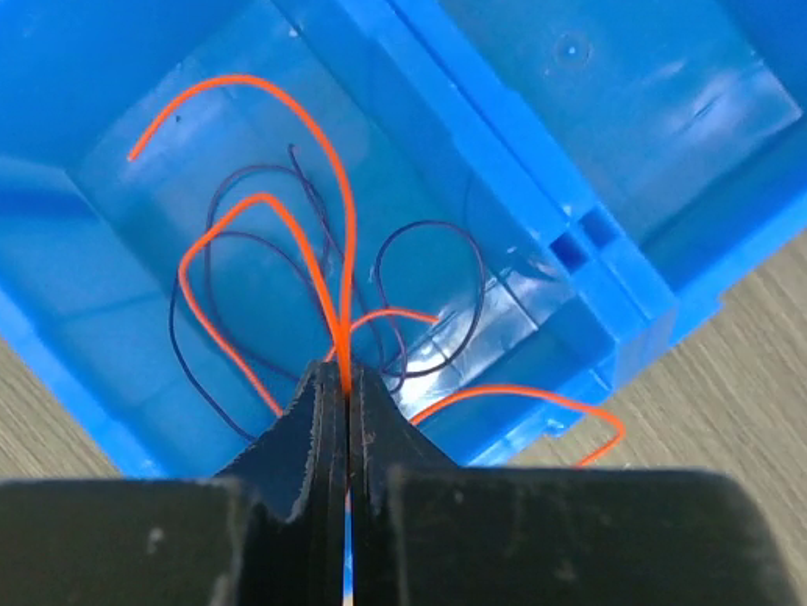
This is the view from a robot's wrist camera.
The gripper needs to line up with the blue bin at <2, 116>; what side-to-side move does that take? left: 12.3 cm
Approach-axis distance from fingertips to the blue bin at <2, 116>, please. around 11.1 cm
